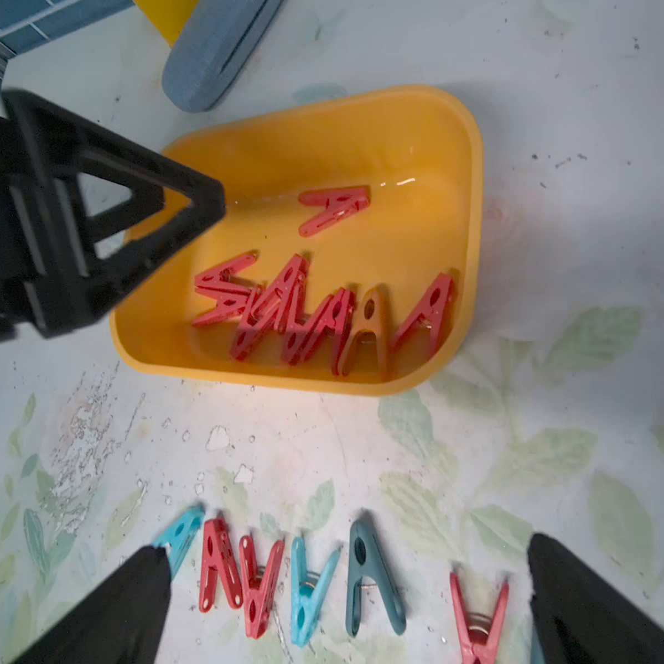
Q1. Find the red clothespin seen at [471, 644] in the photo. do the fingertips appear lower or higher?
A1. Higher.

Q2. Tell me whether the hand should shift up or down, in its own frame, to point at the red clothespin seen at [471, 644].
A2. Down.

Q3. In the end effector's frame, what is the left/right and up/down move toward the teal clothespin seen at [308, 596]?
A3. Left: 1.9 cm / down: 14.8 cm.

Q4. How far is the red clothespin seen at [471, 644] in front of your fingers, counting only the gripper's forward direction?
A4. Approximately 4.8 cm.

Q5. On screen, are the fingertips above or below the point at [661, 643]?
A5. Above.

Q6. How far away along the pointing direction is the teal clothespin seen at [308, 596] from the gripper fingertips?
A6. Approximately 8.1 cm.

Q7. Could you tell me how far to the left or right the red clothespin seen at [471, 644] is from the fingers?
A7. Right: 6.9 cm.

